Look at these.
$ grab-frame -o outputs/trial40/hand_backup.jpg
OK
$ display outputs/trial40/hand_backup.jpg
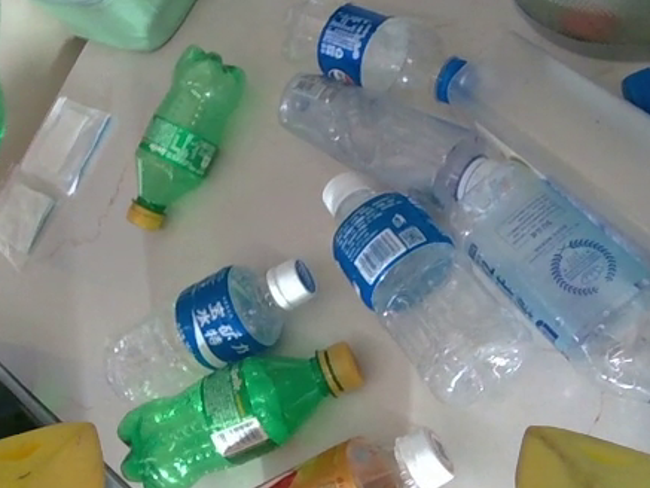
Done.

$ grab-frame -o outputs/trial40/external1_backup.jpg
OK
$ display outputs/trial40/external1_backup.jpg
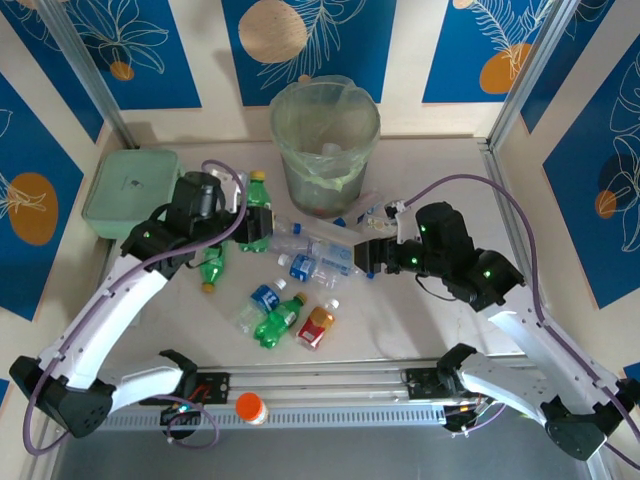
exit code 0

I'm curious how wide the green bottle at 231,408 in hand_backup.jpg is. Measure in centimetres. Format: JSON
{"value_cm": 5.7}
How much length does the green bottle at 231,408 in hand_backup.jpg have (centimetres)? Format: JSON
{"value_cm": 15.9}
